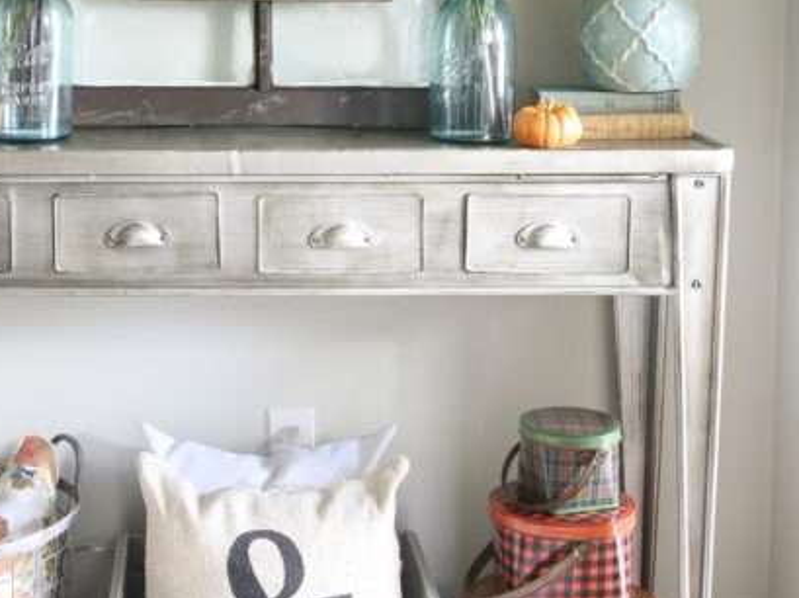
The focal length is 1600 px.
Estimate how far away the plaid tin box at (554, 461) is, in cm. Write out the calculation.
Opposite edges: (503, 466), (621, 466)
Physical size: about 18.5 cm
Apparent size = 621 - 503 = 118 px
Distance from the camera = focal length * physical size / apparent size = 1600 * 18.5 / 118 = 250.8 cm
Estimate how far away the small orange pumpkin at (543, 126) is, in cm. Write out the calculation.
Opposite edges: (512, 127), (582, 127)
Physical size: about 10.5 cm
Apparent size = 582 - 512 = 70 px
Distance from the camera = focal length * physical size / apparent size = 1600 * 10.5 / 70 = 240.0 cm
